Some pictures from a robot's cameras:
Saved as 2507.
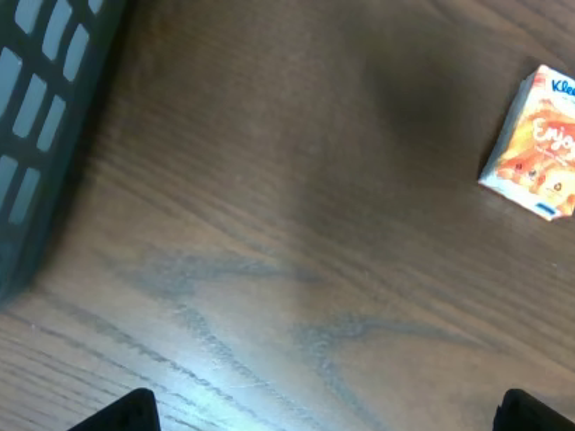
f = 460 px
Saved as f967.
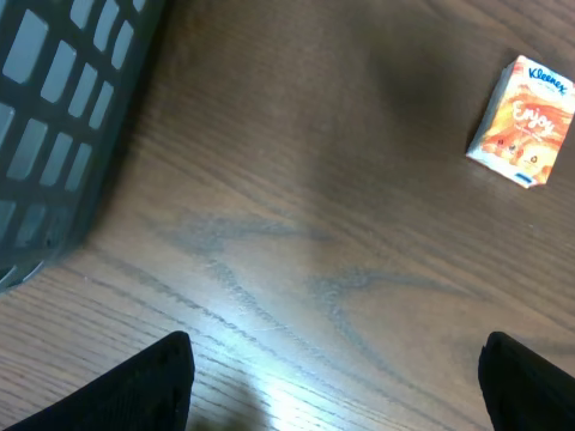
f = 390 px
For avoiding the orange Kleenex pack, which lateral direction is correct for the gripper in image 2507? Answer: left
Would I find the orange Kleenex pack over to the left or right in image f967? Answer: right
